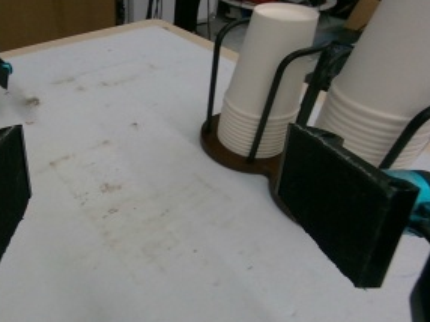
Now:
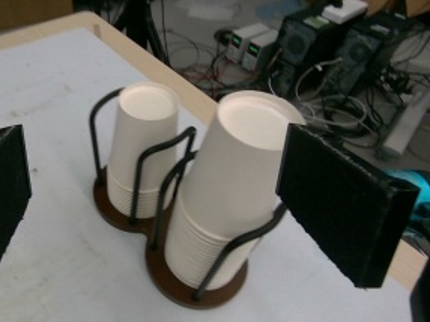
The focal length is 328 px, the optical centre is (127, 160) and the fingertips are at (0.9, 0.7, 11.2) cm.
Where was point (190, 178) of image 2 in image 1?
[354, 60]
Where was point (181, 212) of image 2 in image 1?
[341, 103]
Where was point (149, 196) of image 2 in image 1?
[278, 124]
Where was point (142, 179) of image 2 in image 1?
[275, 100]
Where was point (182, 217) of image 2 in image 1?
[343, 107]
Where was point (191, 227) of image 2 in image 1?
[357, 115]
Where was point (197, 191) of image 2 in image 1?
[365, 71]
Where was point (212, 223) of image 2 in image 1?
[389, 102]
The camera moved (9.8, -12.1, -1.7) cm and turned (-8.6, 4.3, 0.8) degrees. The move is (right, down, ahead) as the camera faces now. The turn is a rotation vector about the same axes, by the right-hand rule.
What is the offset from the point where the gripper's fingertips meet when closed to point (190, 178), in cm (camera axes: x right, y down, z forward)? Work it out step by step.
Match in image 1: (354, 60)
Lens distortion: small
Corrected for the turn = (354, 60) rotated by (8.6, -4.3, -0.8) degrees = (329, 7)
Shift in y = 7 - 178 = -171 px
Pixels from centre = 7 - 160 = -153 px
Depth = (focal length × move down - pixels from centre × move ahead) / shift = (328 × (-12.1) - (-153) × (-1.7)) / (-171) = (-3968.8 - 260.1) / (-171) = -4228.9 / (-171) = 24.7 cm
Right of the camera = (x - centre x) × depth / focal length = (190 - 127) × 24.7 / 328 = 4.7 cm
Down from the camera = (y - centre y) × depth / focal length = (178 - 160) × 24.7 / 328 = 1.4 cm
From the fingertips = (right, down, depth) - fingertips = (4.7, 1.4, 24.7) - (0.9, 0.7, 11.2) = (3.8, 0.7, 13.5) cm
Between the fingers? no
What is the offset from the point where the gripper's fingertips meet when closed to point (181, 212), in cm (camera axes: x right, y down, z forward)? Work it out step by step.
Match in image 1: (341, 103)
Lens distortion: small
Corrected for the turn = (341, 103) rotated by (8.6, -4.3, -0.8) degrees = (314, 52)
Shift in y = 52 - 212 = -160 px
Pixels from centre = 52 - 160 = -108 px
Depth = (focal length × move down - pixels from centre × move ahead) / shift = (328 × (-12.1) - (-108) × (-1.7)) / (-160) = (-3968.8 - 183.6) / (-160) = -4152.4 / (-160) = 26.0 cm
Right of the camera = (x - centre x) × depth / focal length = (181 - 127) × 26.0 / 328 = 4.3 cm
Down from the camera = (y - centre y) × depth / focal length = (212 - 160) × 26.0 / 328 = 4.1 cm
From the fingertips = (right, down, depth) - fingertips = (4.3, 4.1, 26.0) - (0.9, 0.7, 11.2) = (3.4, 3.4, 14.8) cm
Between the fingers? no
